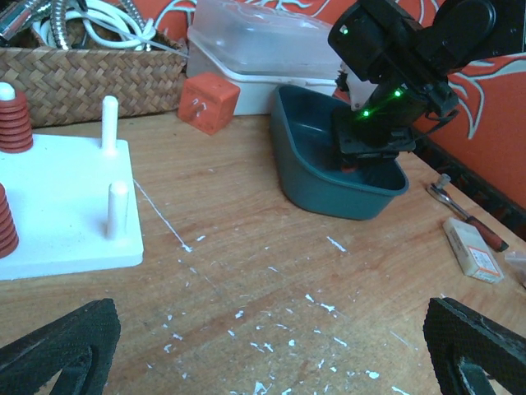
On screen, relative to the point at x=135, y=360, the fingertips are higher.
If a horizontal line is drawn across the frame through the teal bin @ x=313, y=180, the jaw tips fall below it.
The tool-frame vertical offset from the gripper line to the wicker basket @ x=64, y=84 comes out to 1.6 in up.
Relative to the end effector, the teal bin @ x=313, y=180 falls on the right.
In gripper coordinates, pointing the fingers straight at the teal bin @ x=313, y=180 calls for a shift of 1.8 in to the right and 2.4 in down.
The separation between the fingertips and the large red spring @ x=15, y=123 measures 11.8 in.
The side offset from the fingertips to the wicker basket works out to 8.4 in to the left.
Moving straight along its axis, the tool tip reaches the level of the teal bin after 10.3 in.
